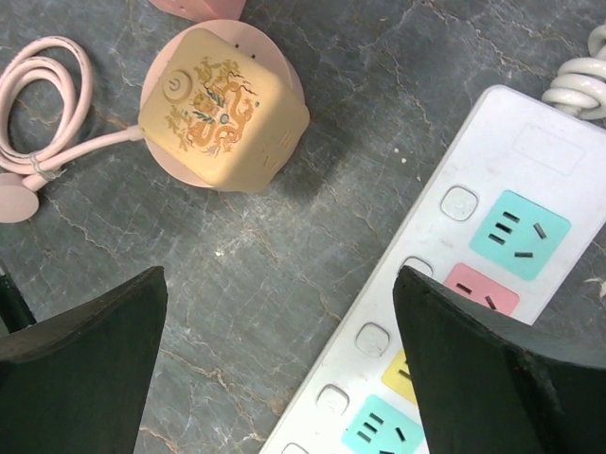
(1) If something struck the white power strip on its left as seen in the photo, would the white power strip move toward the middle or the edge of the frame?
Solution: the edge
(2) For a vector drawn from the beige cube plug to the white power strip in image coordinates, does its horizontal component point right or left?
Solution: right
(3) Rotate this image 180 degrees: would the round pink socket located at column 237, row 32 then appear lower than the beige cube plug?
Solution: yes
